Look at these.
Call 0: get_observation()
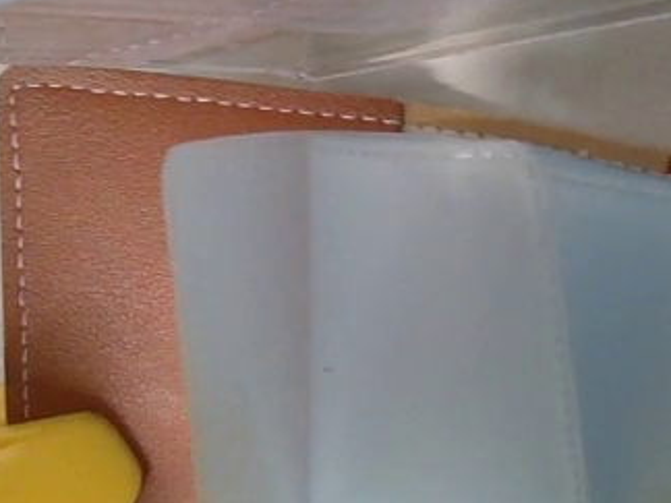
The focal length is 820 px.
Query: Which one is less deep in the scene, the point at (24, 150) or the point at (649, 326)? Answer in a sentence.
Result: Comparing the point at (24, 150) and the point at (649, 326), the smaller distance from the camera belongs to the point at (649, 326).
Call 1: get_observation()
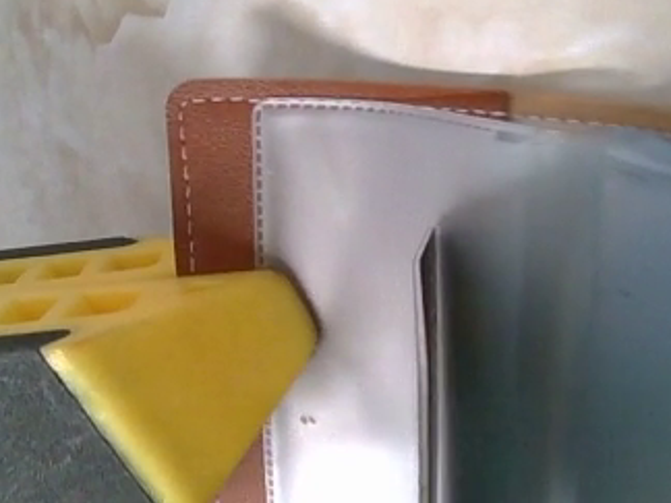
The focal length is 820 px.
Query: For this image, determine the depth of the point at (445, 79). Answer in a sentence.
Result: In this image, the depth of the point at (445, 79) is roughly 11.7 cm.
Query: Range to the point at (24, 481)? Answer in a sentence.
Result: The point at (24, 481) has a depth from the camera of 11.8 cm.
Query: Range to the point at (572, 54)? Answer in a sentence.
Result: The estimated depth of the point at (572, 54) from the camera is 10.0 cm.
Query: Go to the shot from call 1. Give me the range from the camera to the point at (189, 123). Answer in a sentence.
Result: From the lens, the point at (189, 123) is about 13.0 cm away.
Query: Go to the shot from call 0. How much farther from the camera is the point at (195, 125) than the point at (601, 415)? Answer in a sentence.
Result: The range offset of the point at (195, 125) beyond the point at (601, 415) is 3.0 cm.
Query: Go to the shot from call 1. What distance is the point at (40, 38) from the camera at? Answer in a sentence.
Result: The point at (40, 38) has a depth from the camera of 22.5 cm.
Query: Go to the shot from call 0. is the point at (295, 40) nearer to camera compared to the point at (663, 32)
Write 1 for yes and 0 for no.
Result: 0
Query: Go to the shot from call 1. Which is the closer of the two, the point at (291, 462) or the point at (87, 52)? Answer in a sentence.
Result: Out of the point at (291, 462) and the point at (87, 52), closest to the camera is the point at (291, 462).
